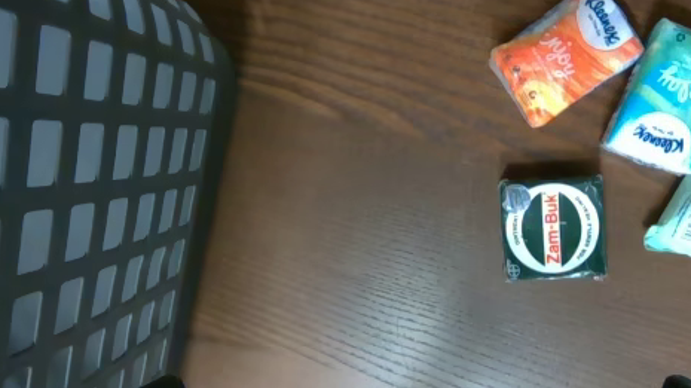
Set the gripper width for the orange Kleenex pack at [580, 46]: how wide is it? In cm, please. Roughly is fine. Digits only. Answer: 5
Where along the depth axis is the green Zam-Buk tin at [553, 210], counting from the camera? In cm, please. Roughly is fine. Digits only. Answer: 29
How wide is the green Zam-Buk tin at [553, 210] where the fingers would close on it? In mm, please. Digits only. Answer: 60
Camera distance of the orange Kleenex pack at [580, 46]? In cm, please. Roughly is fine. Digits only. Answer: 27
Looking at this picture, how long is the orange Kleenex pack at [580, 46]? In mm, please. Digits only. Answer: 75
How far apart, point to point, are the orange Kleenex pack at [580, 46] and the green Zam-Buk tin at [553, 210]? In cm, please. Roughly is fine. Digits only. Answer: 9
